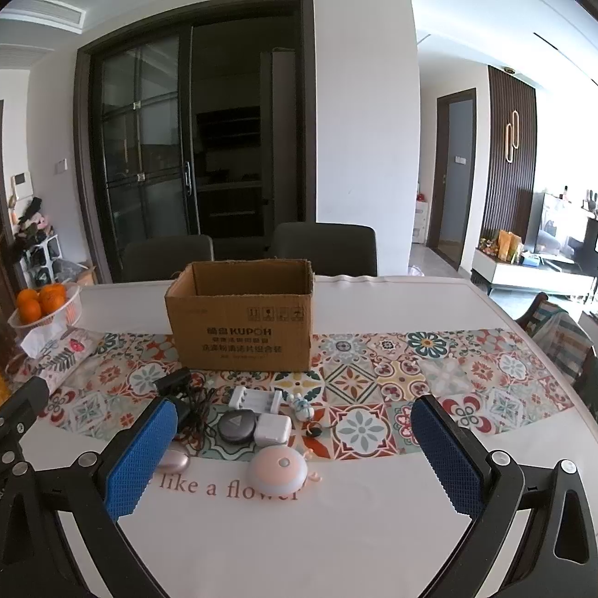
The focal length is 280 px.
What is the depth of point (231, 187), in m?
2.589
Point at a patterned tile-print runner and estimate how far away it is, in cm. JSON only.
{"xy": [361, 385], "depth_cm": 46.2}
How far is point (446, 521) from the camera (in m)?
0.244
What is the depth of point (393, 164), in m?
1.378
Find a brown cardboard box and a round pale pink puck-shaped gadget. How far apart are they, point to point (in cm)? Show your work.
Brown cardboard box: at (241, 316), depth ≈ 42.4 cm
Round pale pink puck-shaped gadget: at (277, 472), depth ≈ 29.7 cm
Difference across the image ≈ 19.1 cm
Depth difference = 42.4 - 29.7 = 12.7 cm
Total distance = sqrt(difference across the image^2 + depth difference^2) = sqrt(19.1^2 + 12.7^2) = 22.9 cm
